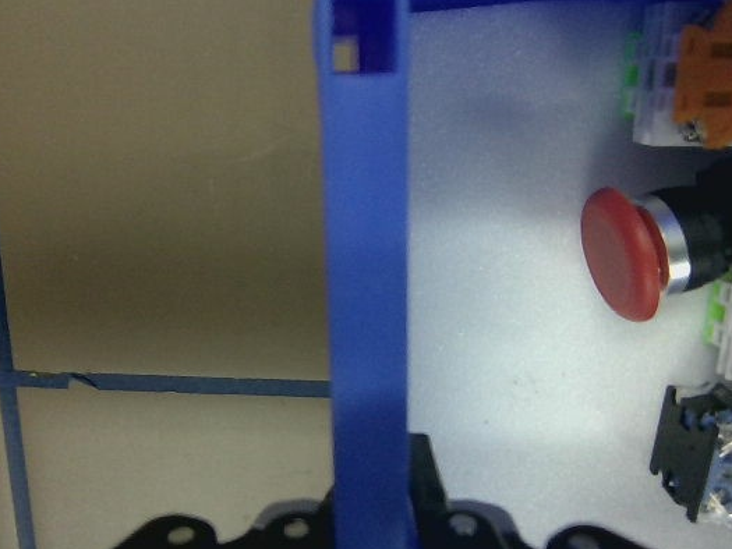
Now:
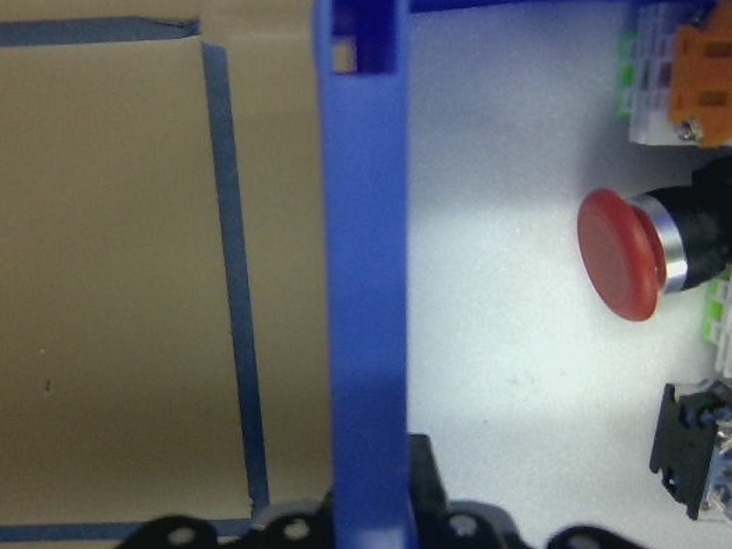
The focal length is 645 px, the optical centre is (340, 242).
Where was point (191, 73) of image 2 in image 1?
out of view
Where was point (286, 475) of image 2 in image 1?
[28, 331]
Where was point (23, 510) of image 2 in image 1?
out of view
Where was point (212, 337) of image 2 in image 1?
out of view
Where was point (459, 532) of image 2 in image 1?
on the gripper
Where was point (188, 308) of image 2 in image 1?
out of view
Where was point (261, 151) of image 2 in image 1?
out of view
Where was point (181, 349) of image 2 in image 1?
out of view
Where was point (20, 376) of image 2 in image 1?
out of view
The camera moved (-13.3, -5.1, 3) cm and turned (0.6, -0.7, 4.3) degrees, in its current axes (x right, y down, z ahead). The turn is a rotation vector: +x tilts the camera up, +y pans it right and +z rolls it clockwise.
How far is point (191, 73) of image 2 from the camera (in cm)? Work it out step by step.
Match in image 1: out of view, so can't triangulate
Depth by eye: about 27.2 cm
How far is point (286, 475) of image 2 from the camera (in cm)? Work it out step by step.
Match in image 1: (28, 331)
Lens distortion: small
With the camera's turn undone = (28, 331) rotated by (-0.6, 0.7, -4.3) degrees = (45, 360)
Parallax in x = 45 - 286 = -241 px
Pixels from centre = 45 - 340 = -295 px
Depth = (focal length * move right - pixels from centre * move ahead) / parallax = (645 * (-13.3) - (-295) * 3) / (-241) = (-8578.5 - (-885)) / (-241) = -7693.5 / (-241) = 31.9 cm
